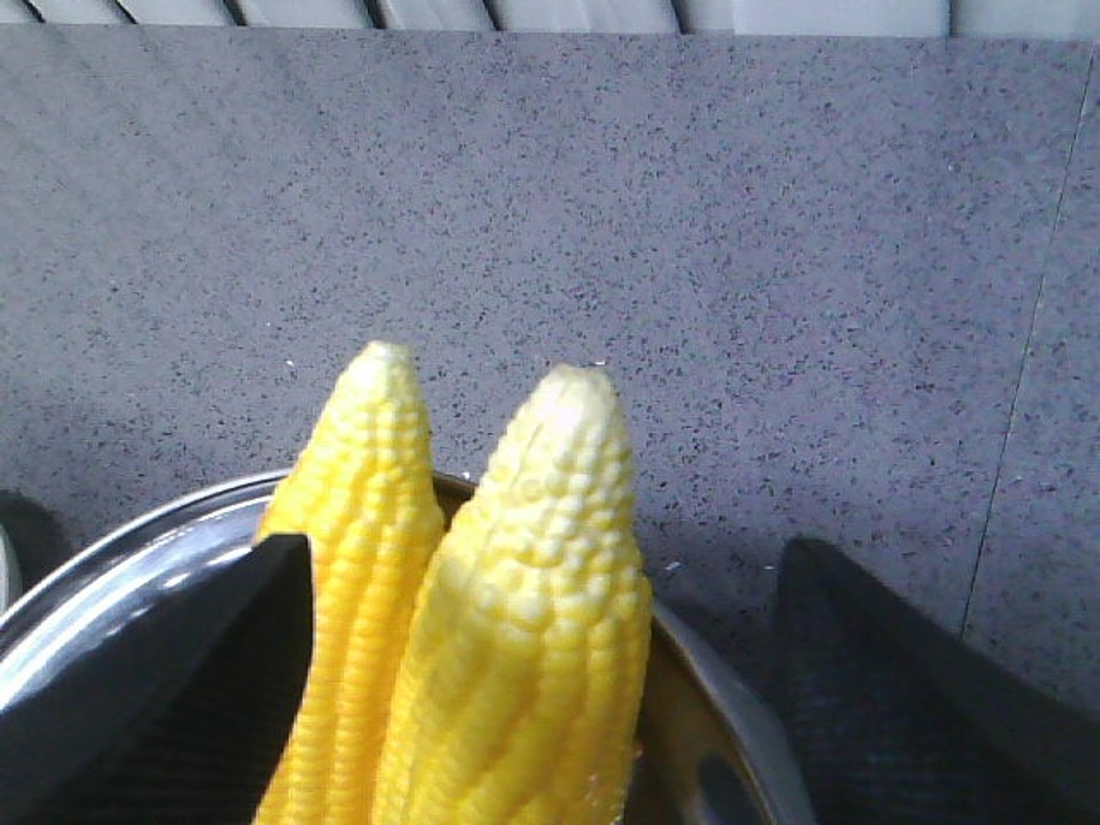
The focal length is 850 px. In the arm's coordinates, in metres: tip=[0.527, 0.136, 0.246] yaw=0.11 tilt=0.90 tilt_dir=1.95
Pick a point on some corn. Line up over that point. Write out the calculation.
Corn: pixel (518, 695)
Where the gripper would land: (586, 629)
Error right in the picture: about -0.013 m
Error up in the picture: about -0.009 m
Picture right, in the arm's axes = (cos(yaw), sin(yaw)) = (cos(0.11), sin(0.11)) = (0.994, 0.110)
Picture up, in the arm's axes = (-sin(yaw), cos(yaw)) = (-0.110, 0.994)
Move = error right * picture right + error up * picture up = -0.013 * (0.994, 0.110) + (-0.009) * (-0.110, 0.994) = (-0.012, -0.010) m
Target = tip + move = (0.527, 0.136) + (-0.012, -0.010) = (0.515, 0.126) m
Length of the move = sqrt((-0.012)^2 + (-0.010)^2) = 0.016 m
Lined up to begin with (within 0.02 m)? 0.016 < 0.02, so yes
